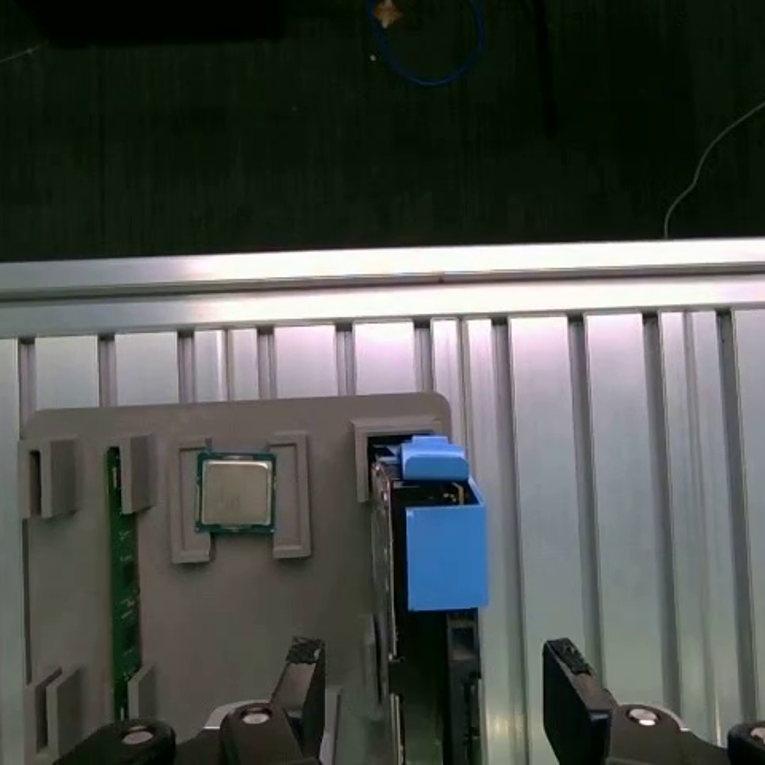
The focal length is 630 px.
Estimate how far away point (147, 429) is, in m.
0.303
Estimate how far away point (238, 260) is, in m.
0.316
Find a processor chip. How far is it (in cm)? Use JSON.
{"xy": [236, 482], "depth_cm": 29.2}
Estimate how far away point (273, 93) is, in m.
1.112
